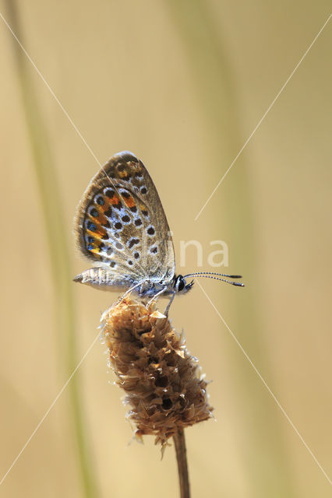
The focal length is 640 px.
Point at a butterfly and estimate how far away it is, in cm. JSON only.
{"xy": [128, 233], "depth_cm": 6.9}
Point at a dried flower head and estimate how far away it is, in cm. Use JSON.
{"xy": [154, 369], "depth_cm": 5.1}
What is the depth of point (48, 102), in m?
0.074
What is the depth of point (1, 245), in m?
0.076
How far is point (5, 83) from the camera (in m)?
0.075
